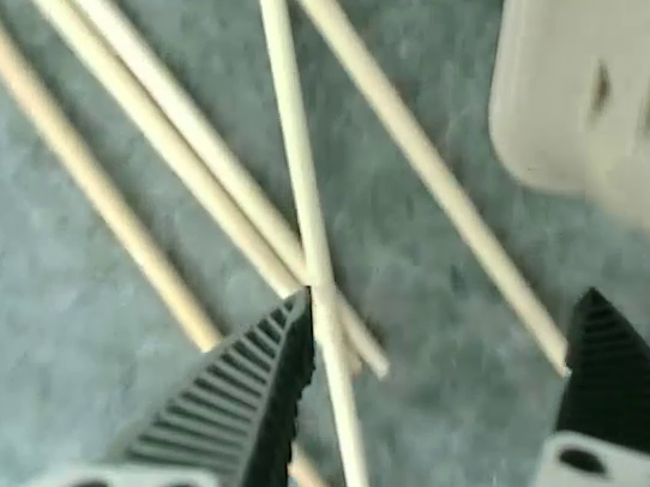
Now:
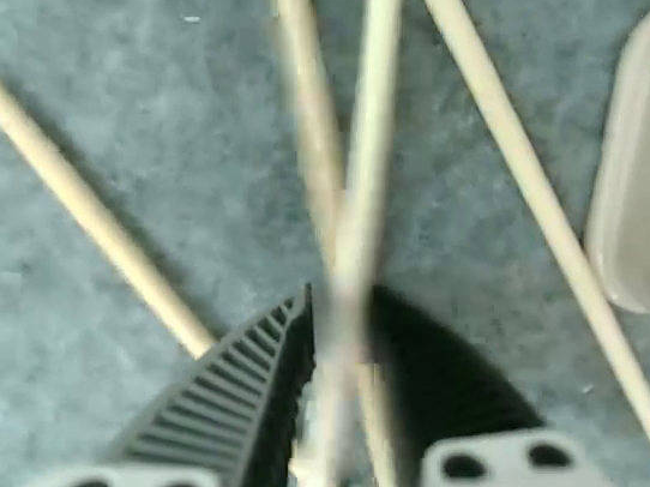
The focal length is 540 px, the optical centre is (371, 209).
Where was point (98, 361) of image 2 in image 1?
[20, 232]
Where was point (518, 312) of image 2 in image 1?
[428, 196]
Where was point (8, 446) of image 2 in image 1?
out of view
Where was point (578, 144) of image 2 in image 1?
[479, 27]
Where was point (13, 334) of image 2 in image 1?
out of view
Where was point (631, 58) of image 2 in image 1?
out of view
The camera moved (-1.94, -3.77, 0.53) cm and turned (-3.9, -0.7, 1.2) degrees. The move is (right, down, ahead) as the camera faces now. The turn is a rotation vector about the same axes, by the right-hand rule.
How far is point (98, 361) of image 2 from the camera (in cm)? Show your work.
Same point in image 1: (20, 232)
Lens distortion: small
Corrected for the turn = (20, 232) rotated by (3.9, 0.7, -1.2) degrees = (30, 202)
Disparity in y = 202 - 361 = -159 px
Pixels from centre = 202 - 209 = -7 px
Depth = (focal length * move down - pixels from centre * move ahead) / disparity = (540 * (-3.77) - (-7) * 0.53) / (-159) = (-2035.8 - (-3.71)) / (-159) = -2032.09 / (-159) = 12.8 cm
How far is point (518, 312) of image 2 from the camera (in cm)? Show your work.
Same point in image 1: (428, 196)
Lens distortion: small
Corrected for the turn = (428, 196) rotated by (3.9, 0.7, -1.2) degrees = (434, 158)
Disparity in y = 158 - 312 = -154 px
Pixels from centre = 158 - 209 = -51 px
Depth = (focal length * move down - pixels from centre * move ahead) / disparity = (540 * (-3.77) - (-51) * 0.53) / (-154) = (-2035.8 - (-27.03)) / (-154) = -2008.77 / (-154) = 13.0 cm
